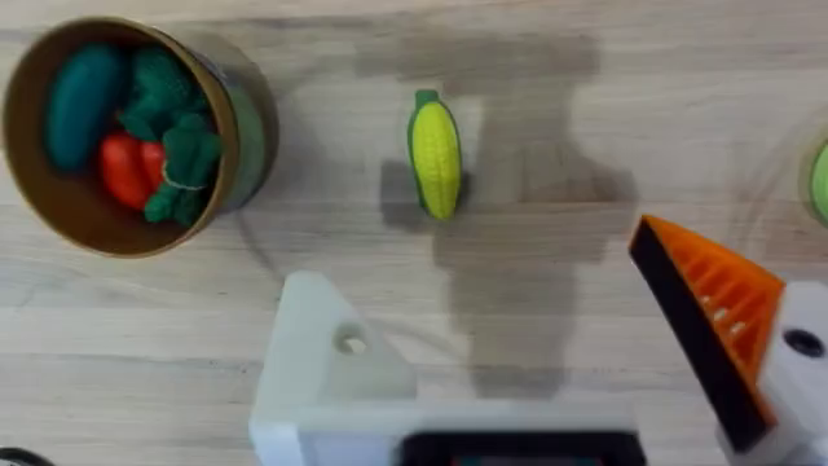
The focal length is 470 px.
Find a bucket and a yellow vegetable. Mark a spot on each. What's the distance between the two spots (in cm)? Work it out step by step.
Bucket: at (246, 130), depth ≈ 31.6 cm
Yellow vegetable: at (435, 154), depth ≈ 32.9 cm
Gap across the image ≈ 12.8 cm
Depth gap = 32.9 − 31.6 = 1.3 cm
Total distance = √(gap across the image² + depth gap²) = √(12.8² + 1.3²) = 12.9 cm
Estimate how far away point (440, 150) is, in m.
0.33
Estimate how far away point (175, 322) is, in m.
0.40
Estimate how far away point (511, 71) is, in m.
0.36
